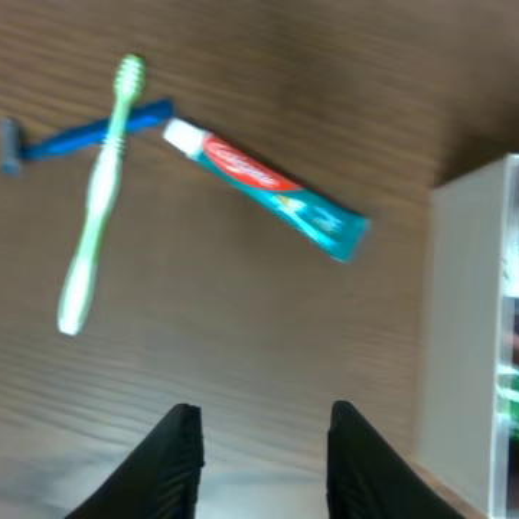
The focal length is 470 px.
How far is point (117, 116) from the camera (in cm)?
31.7
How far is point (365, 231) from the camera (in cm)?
33.1
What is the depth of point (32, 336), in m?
0.304
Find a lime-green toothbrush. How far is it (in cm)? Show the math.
Position in the image: (129, 80)
Edges: (67, 334), (135, 57)
Apparent size = sqrt((135 - 67)^2 + (334 - 57)^2) = 285 px
True size: about 19.5 cm
Depth = focal length * true size / apparent size = 470 * 19.5 / 285 = 32.2 cm
